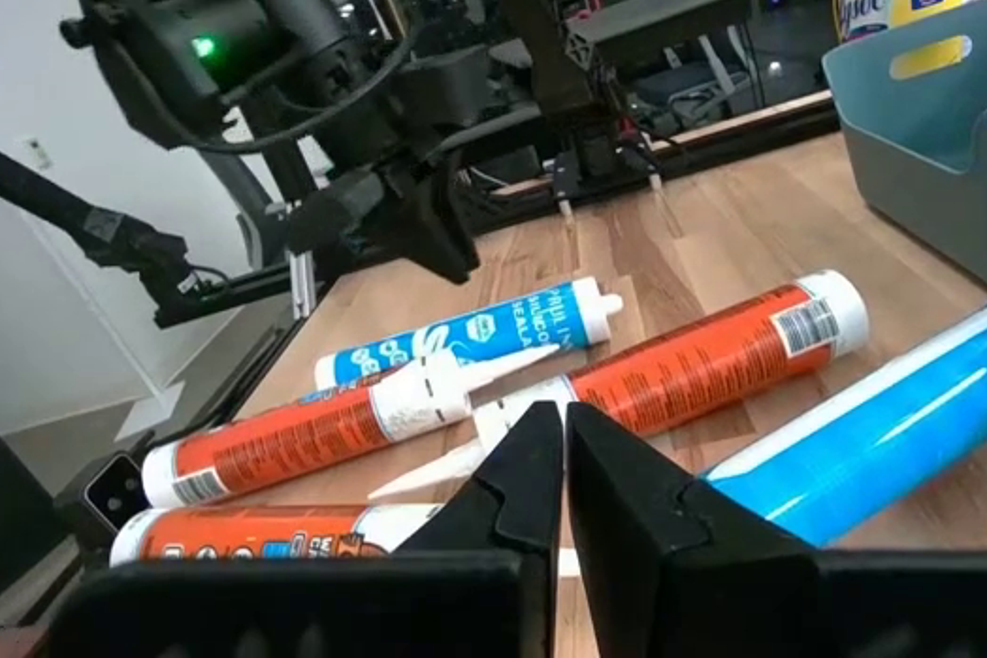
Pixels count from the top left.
Operator: Moving forward 50 cm, would the gripper's fingertips go farther than the orange-and-white tube located at [315, 432]? Write 1 for yes and 0 for no.
Robot: 1
Operator: Where the orange-and-white tube located at [315, 432] currently is, that's where the orange-labelled sealant tube located at [193, 532] should go; what's the move in the camera's left/right, up/down and forward/back directions? Use cm. No need to be exact.
Robot: right by 5, up by 4, forward by 7
